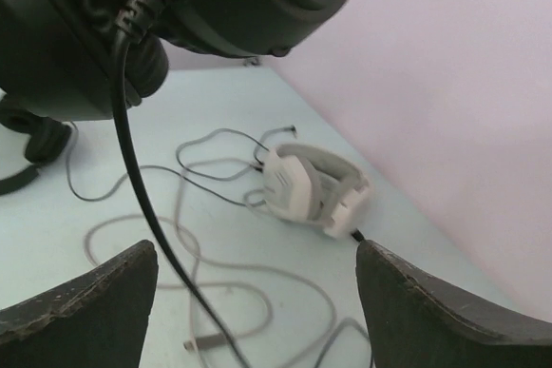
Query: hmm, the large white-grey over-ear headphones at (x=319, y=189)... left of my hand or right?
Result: Right.
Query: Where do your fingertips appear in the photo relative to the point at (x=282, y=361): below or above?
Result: Above.
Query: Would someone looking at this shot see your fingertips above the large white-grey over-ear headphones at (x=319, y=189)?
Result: No.
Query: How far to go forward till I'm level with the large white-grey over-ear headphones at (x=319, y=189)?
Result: 295 millimetres.
